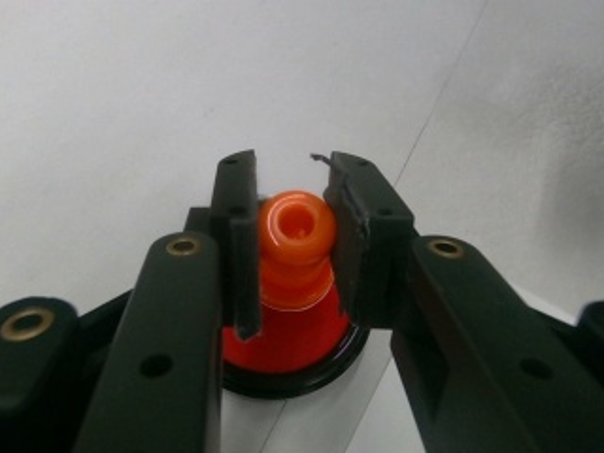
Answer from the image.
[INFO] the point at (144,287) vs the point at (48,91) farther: The point at (48,91)
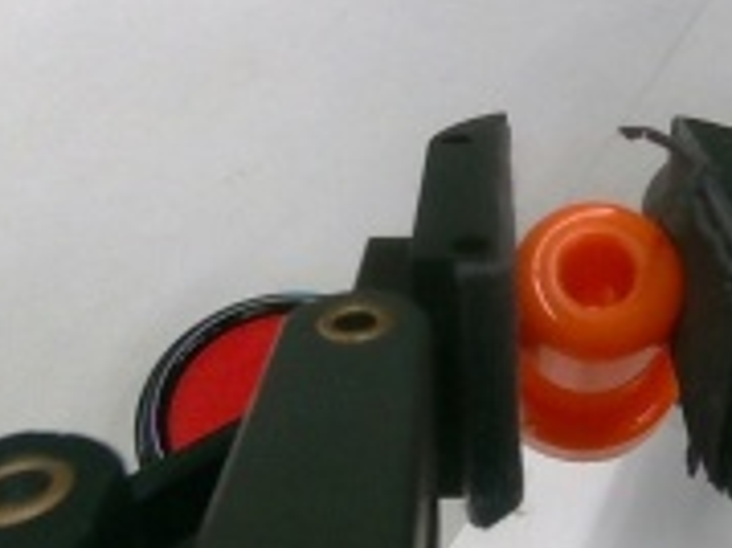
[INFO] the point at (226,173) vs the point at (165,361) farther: The point at (226,173)
